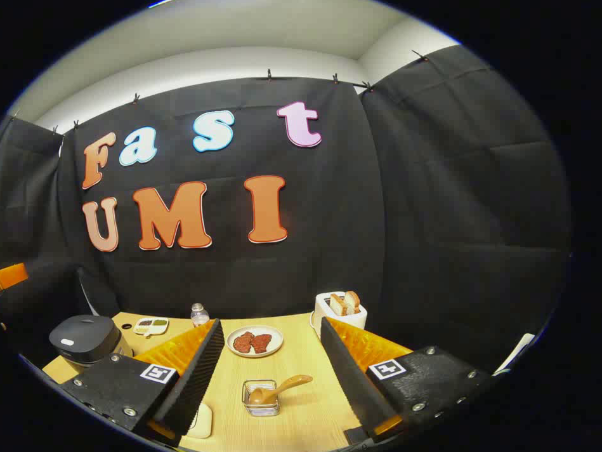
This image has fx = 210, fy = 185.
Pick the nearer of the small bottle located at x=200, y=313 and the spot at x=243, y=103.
small bottle located at x=200, y=313
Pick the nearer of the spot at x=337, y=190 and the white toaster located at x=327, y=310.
white toaster located at x=327, y=310
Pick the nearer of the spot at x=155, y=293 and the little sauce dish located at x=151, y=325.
little sauce dish located at x=151, y=325
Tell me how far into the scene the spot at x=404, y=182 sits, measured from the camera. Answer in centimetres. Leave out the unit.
80.6
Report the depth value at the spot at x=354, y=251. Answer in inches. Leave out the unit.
34.1
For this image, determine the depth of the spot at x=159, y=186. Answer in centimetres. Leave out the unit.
68.9
